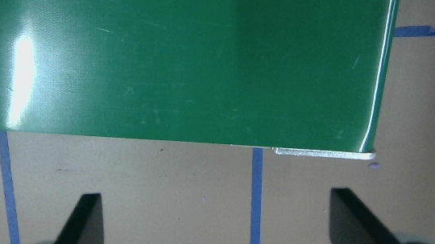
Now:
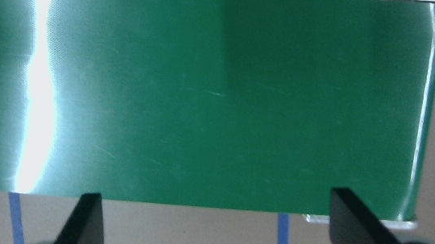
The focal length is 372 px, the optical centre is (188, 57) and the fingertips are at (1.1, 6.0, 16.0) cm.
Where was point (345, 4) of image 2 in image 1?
out of view
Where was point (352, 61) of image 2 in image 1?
[318, 5]
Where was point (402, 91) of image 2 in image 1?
[364, 33]
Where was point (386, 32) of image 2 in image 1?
out of view
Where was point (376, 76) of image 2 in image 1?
[341, 19]
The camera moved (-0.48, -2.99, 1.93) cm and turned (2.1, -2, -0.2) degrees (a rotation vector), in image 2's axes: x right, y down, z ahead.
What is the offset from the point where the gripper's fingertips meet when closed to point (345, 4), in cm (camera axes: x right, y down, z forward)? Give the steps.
Same point in image 1: out of view, so can't triangulate
Depth ≈ 23.8 cm
Right of the camera = (x − centre x) × depth ÷ focal length = (345 − 188) × 23.8 ÷ 372 = 10.0 cm
Down from the camera = (y − centre y) × depth ÷ focal length = (4 − 57) × 23.8 ÷ 372 = -3.4 cm
From the fingertips = (right, down, depth) − fingertips = (10.0, -3.4, 23.8) − (1.1, 6.0, 16.0) = (8.9, -9.4, 7.8) cm
Would the fingertips close on that exact spot? no
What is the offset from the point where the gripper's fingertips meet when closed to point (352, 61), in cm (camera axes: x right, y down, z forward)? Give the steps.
Same point in image 1: (318, 5)
Lens distortion: small
Without the rotation = (318, 5) rotated by (-2.1, 2, 0.2) degrees = (332, 19)
Disparity in y = 19 − 61 = -42 px
Pixels from centre = 19 − 57 = -38 px
Depth = (focal length × move down − pixels from centre × move ahead) ÷ disparity = (372 × (-2.99) − (-38) × 1.93) ÷ (-42) = (-1112.28 − (-73.34)) ÷ (-42) = -1038.94 ÷ (-42) = 24.7 cm
Right of the camera = (x − centre x) × depth ÷ focal length = (352 − 188) × 24.7 ÷ 372 = 10.9 cm
Down from the camera = (y − centre y) × depth ÷ focal length = (61 − 57) × 24.7 ÷ 372 = 0.3 cm
From the fingertips = (right, down, depth) − fingertips = (10.9, 0.3, 24.7) − (1.1, 6.0, 16.0) = (9.8, -5.7, 8.7) cm
Would the fingertips close on that exact spot? no
